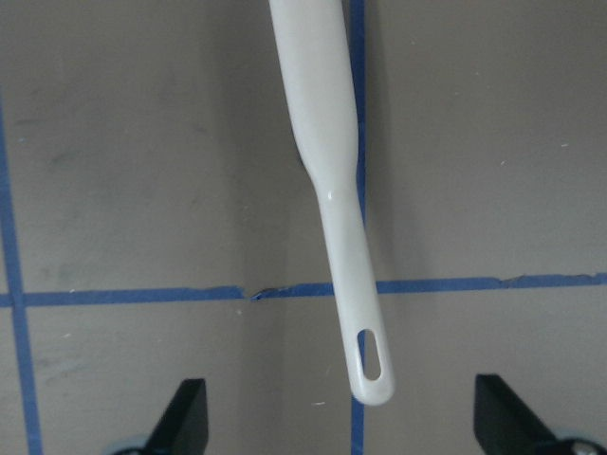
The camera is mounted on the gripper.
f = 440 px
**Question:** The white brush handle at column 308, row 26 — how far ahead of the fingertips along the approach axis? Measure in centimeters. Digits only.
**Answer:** 9.4

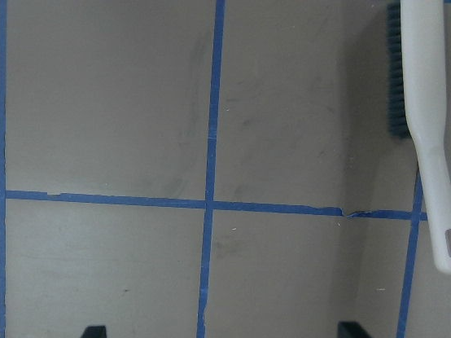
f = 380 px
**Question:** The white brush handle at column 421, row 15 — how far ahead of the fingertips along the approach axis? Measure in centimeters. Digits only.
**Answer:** 21.3

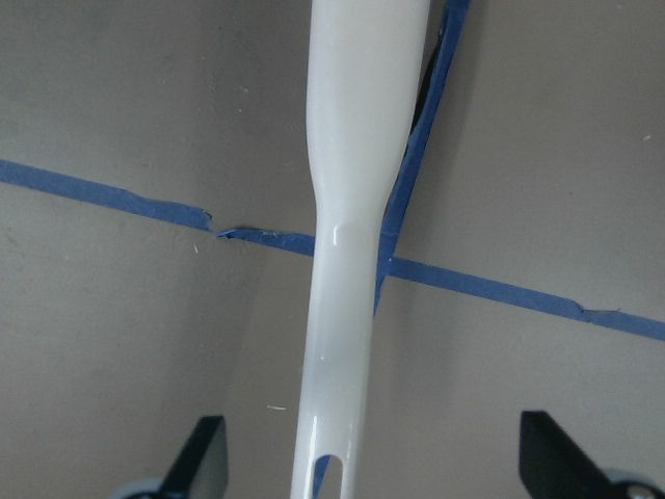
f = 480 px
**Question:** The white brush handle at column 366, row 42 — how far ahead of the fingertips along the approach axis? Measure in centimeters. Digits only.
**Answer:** 0.8

